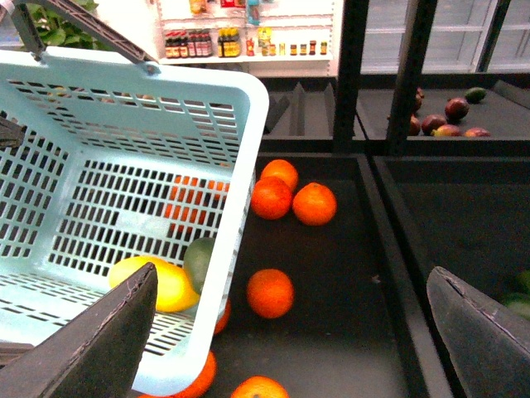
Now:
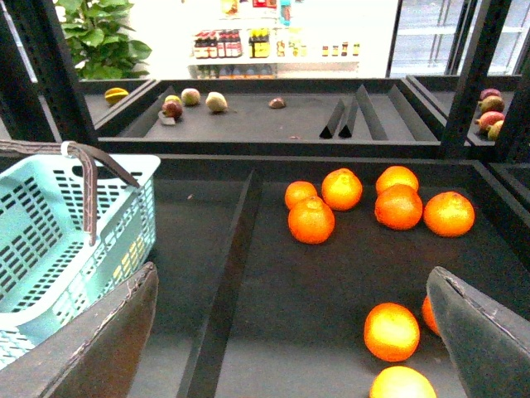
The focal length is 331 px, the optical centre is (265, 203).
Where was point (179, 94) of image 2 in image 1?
hidden
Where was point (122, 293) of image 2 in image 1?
on the gripper
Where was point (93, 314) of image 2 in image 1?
on the gripper
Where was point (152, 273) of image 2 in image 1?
on the gripper
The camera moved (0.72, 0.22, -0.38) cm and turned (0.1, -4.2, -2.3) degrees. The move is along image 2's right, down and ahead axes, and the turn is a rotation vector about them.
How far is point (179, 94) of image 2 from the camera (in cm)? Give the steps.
Same point in image 1: hidden, so can't triangulate
Estimated depth ~ 157.7 cm
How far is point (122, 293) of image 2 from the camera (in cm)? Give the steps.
Same point in image 1: it moves with the camera, so can't triangulate
Estimated depth ~ 8.2 cm
